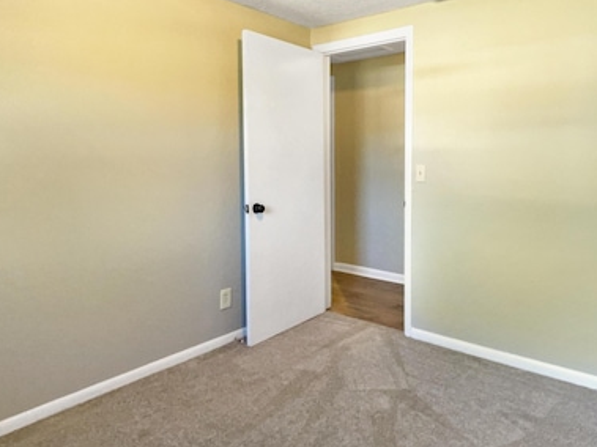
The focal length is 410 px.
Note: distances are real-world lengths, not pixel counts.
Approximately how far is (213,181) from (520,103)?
6.39 ft

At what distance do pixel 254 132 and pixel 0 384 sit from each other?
5.80 feet

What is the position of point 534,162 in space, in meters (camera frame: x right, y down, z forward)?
(1.35, -0.35, 2.15)

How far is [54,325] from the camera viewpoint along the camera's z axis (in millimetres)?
2264

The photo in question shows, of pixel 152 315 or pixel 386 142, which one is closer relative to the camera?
pixel 152 315

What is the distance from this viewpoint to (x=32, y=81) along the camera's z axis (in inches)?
82.7

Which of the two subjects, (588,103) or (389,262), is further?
(389,262)

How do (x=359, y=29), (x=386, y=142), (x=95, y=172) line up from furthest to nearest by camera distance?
1. (x=386, y=142)
2. (x=359, y=29)
3. (x=95, y=172)

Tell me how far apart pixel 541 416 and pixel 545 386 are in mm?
302

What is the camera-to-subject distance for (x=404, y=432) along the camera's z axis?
1880mm

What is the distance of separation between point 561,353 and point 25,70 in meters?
3.05

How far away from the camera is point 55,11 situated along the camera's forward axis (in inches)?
83.9

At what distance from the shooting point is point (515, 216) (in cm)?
226

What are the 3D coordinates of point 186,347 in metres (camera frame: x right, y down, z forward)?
(-0.65, 0.75, 2.77)

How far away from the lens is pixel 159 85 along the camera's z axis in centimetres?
250

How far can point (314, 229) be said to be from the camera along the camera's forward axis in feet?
10.7

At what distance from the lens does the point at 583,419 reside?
1823 mm

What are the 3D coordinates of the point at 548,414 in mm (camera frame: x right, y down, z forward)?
(1221, 926, 1885)

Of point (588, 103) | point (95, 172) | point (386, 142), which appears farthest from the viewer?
point (386, 142)

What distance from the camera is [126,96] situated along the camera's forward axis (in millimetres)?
2387

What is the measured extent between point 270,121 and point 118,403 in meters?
1.82

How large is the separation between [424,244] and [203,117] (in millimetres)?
1654

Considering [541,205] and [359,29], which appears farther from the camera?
[359,29]
